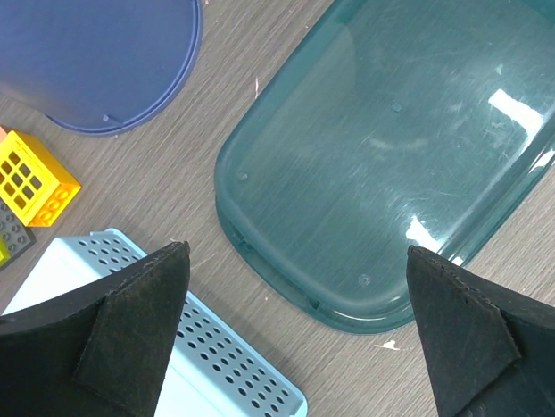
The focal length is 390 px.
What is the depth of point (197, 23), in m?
0.43
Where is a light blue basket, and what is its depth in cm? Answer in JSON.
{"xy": [223, 383], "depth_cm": 31.8}
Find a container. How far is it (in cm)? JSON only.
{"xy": [420, 111], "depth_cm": 35.6}
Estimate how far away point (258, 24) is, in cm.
41.9
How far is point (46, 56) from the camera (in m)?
0.32
